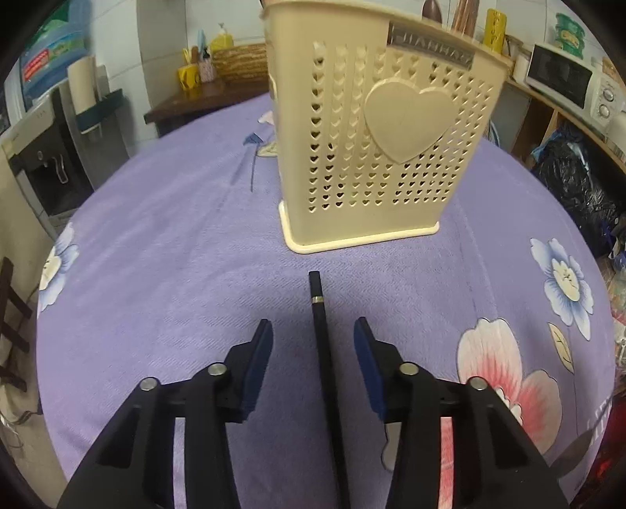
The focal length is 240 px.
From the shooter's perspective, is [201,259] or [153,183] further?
[153,183]

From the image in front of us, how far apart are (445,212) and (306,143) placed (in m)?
0.166

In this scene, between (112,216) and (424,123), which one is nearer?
(424,123)

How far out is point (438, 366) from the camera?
0.123 meters

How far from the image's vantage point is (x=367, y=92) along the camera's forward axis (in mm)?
86

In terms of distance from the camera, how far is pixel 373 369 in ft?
0.271

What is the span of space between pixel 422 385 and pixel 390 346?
0.026 meters

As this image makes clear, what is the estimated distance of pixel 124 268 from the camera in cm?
15.6

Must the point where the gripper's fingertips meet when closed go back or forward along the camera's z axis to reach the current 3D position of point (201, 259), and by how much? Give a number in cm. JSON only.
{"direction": "forward", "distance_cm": 3.4}

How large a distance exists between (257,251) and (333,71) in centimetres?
12.7

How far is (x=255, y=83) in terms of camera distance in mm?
551

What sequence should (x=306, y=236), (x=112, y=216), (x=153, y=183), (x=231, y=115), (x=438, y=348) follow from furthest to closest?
1. (x=231, y=115)
2. (x=153, y=183)
3. (x=112, y=216)
4. (x=306, y=236)
5. (x=438, y=348)

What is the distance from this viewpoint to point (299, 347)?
0.429ft

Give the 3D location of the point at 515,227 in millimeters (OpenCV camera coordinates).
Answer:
(234, -41, 203)

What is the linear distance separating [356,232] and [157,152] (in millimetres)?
314

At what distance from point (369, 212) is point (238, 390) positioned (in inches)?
5.16

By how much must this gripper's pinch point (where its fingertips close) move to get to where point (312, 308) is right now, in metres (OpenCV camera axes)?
(0.000, -0.008, 0.011)

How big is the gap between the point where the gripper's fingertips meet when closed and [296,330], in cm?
1.2

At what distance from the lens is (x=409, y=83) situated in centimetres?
8.3

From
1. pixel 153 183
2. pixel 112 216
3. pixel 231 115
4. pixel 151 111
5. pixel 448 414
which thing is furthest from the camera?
pixel 151 111

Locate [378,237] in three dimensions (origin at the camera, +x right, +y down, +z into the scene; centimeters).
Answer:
(4.9, -1.9, 17.7)

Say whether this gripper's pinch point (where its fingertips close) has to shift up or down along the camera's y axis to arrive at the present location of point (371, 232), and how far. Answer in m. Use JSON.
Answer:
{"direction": "up", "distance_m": 0.057}

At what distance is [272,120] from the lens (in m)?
0.322

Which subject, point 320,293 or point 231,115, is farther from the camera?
point 231,115

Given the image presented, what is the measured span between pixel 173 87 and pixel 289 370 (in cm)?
103.9

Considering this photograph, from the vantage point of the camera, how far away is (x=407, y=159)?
122mm

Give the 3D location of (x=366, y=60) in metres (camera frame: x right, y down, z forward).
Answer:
(0.022, -0.085, 0.073)
